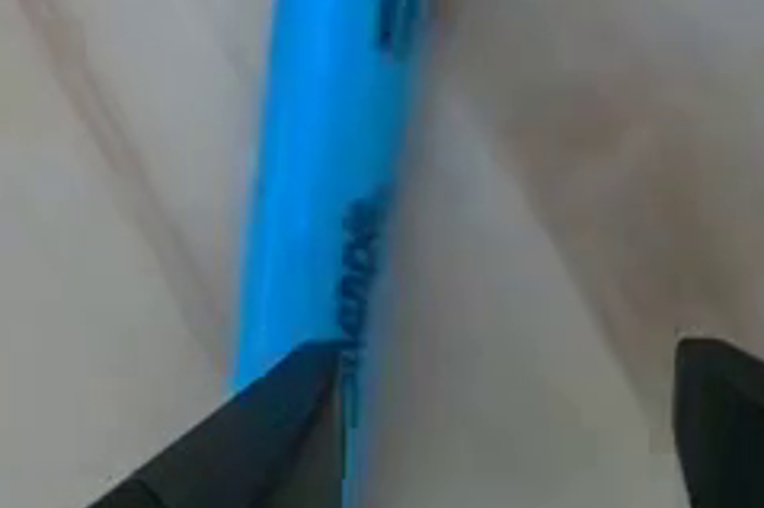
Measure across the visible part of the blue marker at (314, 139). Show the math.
Physical span ≈ 1.6 cm
Opposite edges: (262, 133), (402, 150)
Apparent span = √((402 − 262)² + (150 − 133)²) = 141 px
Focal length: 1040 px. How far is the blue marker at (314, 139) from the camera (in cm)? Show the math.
Distance = focal length × physical span ÷ apparent span = 1040 × 1.6 ÷ 141 = 11.8 cm
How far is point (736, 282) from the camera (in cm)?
11.9
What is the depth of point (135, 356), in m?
0.134
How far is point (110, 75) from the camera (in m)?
0.133
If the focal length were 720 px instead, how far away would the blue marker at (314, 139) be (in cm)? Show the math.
Distance = focal length × physical span ÷ apparent span = 720 × 1.6 ÷ 141 = 8.2 cm
